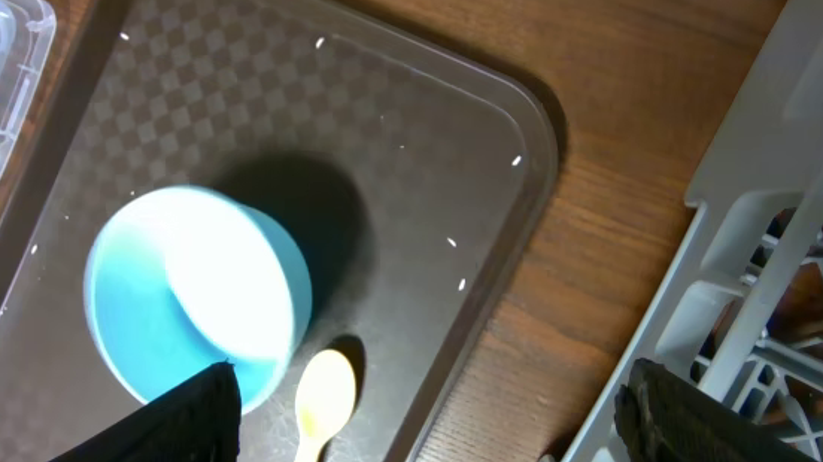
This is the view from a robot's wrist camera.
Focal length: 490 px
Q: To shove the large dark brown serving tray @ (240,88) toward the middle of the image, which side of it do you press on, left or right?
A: Left
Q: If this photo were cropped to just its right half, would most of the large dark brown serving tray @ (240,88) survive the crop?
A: No
